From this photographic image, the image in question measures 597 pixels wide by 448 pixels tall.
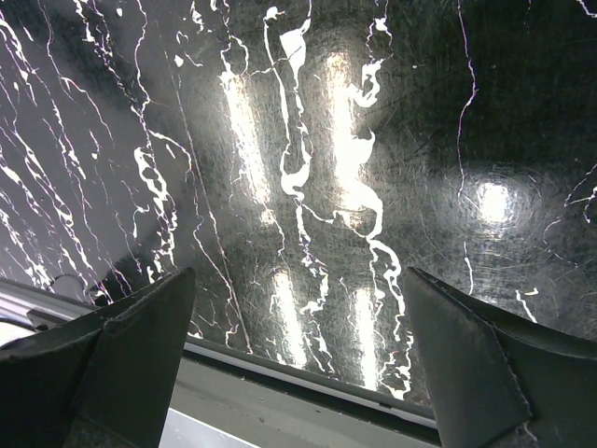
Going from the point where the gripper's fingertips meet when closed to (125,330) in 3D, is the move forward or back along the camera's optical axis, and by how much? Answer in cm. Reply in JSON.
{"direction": "back", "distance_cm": 5.8}

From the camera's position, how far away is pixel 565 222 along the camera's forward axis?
0.554 ft

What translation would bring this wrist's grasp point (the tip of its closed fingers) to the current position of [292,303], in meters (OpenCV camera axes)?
(-0.006, 0.039, 0.135)

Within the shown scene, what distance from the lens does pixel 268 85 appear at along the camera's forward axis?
20.2 centimetres

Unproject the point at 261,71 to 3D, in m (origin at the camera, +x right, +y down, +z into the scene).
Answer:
(-0.022, -0.086, 0.200)

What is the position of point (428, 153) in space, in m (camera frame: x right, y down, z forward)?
(0.063, -0.037, 0.181)

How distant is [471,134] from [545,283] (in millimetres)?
88

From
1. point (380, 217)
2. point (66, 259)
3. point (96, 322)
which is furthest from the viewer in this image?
point (66, 259)

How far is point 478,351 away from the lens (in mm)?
87

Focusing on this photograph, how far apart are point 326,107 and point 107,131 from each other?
187 millimetres

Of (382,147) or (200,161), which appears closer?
(382,147)

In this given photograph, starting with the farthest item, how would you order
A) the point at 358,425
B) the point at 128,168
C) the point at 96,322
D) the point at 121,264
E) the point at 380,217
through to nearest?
the point at 121,264 > the point at 358,425 > the point at 128,168 > the point at 380,217 > the point at 96,322

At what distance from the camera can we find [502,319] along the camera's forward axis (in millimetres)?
90

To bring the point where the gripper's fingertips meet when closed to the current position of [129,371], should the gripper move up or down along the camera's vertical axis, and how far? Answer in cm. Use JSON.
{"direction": "down", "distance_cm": 1.7}

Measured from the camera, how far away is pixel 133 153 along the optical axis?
281 mm

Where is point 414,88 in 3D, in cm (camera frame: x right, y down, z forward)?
(5.2, -6.5, 17.0)

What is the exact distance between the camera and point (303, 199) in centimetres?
23.0

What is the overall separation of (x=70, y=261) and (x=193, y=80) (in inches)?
12.48

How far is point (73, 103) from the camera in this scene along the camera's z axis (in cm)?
28.4

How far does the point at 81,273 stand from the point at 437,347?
0.44m

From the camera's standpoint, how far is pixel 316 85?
0.19m

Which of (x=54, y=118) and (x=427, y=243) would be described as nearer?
(x=427, y=243)

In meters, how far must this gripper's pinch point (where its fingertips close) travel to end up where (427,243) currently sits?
0.09

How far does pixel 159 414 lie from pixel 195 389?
14.22 inches

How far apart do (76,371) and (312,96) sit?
165 millimetres

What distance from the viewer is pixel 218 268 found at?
303 millimetres
